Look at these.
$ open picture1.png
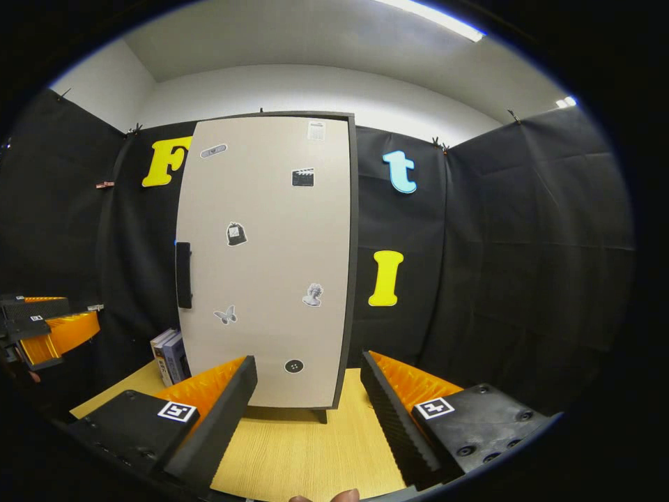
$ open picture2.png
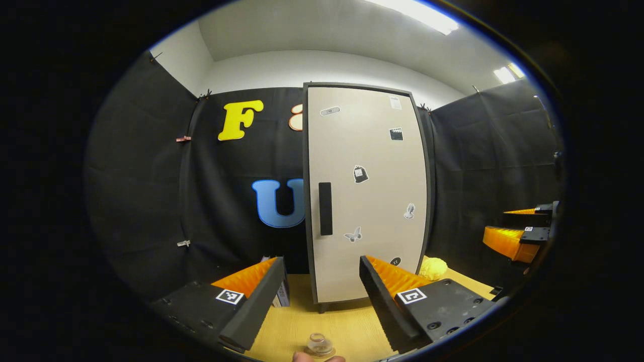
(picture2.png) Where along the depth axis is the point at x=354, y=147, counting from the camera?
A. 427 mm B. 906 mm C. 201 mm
A. 427 mm
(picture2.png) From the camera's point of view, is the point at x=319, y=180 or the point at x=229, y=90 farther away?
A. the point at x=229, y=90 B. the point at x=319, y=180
A. the point at x=229, y=90
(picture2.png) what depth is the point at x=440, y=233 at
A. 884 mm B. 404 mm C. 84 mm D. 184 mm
A. 884 mm
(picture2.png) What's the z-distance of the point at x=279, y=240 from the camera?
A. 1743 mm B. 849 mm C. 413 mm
B. 849 mm
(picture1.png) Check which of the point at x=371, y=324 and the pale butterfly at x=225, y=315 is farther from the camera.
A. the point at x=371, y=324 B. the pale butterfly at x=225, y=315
A. the point at x=371, y=324
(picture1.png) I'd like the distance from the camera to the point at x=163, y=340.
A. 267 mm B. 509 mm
B. 509 mm
